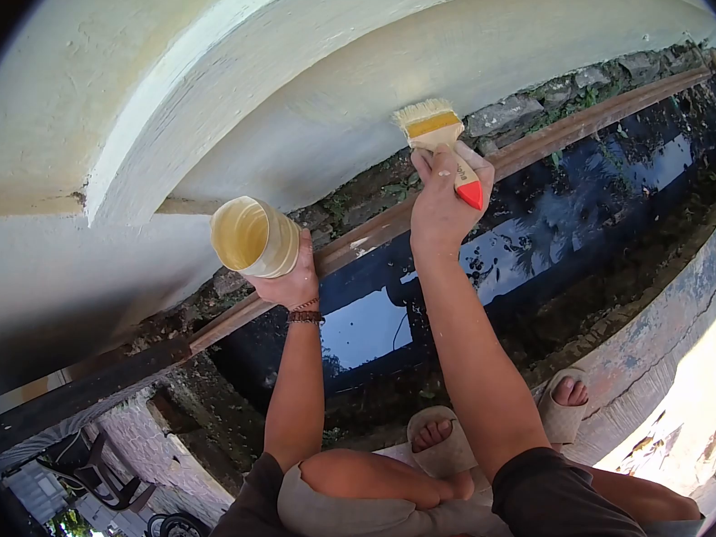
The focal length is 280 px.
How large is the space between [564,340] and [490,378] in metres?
0.39

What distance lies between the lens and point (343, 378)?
34.68 inches

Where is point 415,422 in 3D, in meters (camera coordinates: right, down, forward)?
(0.105, 0.288, 0.458)

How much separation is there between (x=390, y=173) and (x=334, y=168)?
0.15 meters

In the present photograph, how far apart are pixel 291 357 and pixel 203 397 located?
1.706 feet

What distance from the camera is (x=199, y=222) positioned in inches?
12.51

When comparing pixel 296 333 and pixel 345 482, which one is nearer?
pixel 345 482

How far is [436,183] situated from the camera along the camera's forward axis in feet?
0.77

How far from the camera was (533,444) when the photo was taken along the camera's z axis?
0.641 feet

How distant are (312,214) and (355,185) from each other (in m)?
0.11

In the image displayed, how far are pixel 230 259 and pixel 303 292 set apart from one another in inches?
4.39

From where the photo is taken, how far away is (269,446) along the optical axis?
0.943 feet

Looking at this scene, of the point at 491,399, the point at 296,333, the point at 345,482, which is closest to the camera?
the point at 345,482

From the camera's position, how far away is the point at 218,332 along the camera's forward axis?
1.612ft

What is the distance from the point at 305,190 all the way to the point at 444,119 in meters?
0.27

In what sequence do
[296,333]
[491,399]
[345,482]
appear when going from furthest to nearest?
[296,333], [491,399], [345,482]

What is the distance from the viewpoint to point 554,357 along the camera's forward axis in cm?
42.9

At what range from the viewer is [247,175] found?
1.062 feet

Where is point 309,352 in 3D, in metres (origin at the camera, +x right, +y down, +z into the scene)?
(-0.068, 0.117, 0.374)

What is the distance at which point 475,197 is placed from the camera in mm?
226

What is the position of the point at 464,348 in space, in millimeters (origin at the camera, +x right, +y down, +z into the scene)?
(98, 74, 238)
